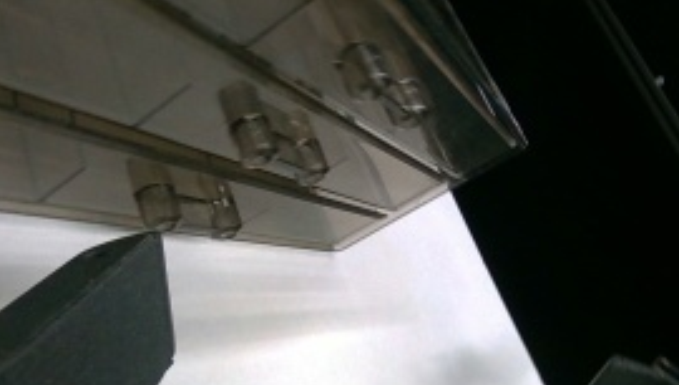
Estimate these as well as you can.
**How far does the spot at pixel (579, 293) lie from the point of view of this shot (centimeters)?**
107.1

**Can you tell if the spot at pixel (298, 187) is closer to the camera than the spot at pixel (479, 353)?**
yep

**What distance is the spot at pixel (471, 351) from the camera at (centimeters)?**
37.6

